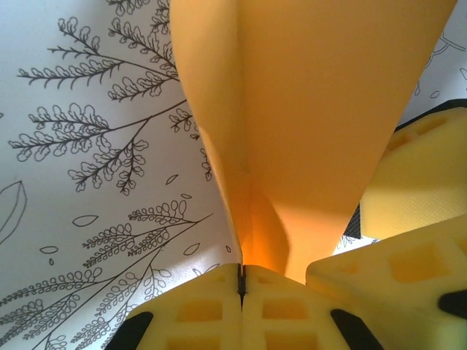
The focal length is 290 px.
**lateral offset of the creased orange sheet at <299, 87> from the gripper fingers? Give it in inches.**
0.8 in right

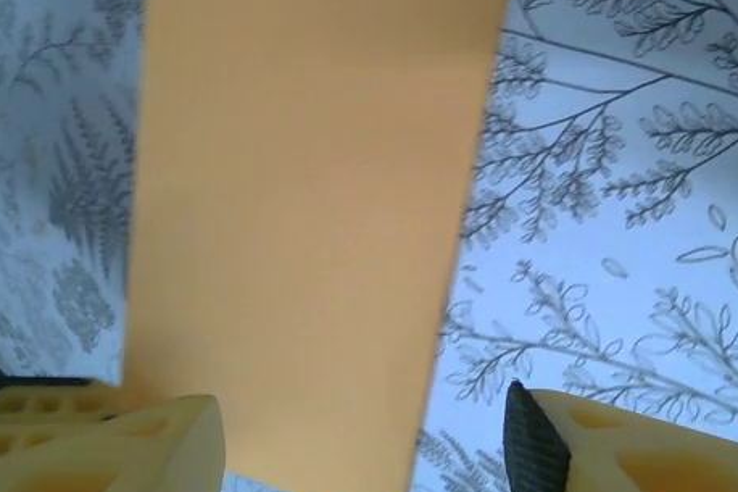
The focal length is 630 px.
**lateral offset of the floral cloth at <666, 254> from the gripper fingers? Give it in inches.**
2.4 in right

